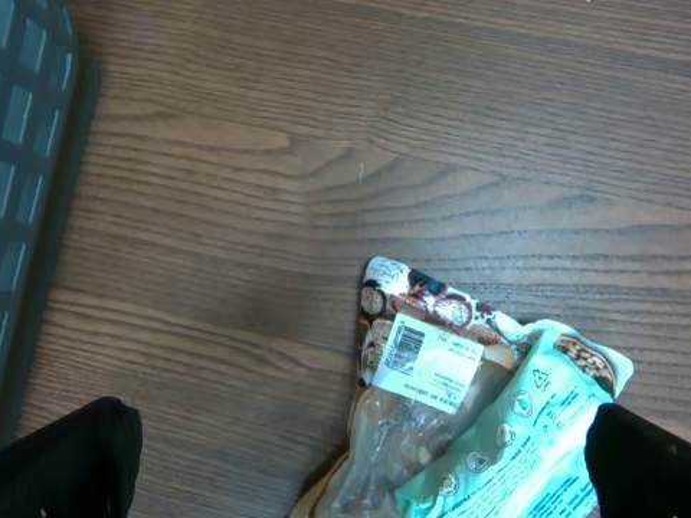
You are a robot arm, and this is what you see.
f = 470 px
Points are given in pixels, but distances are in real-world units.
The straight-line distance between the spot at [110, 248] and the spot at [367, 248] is 159 mm.
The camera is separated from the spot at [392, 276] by 255 mm.
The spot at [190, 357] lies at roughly 283 mm from the camera.
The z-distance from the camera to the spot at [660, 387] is 261 mm.
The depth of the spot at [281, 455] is 275 mm.
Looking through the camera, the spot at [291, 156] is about 287 mm away.
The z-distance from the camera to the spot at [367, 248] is 280 mm.
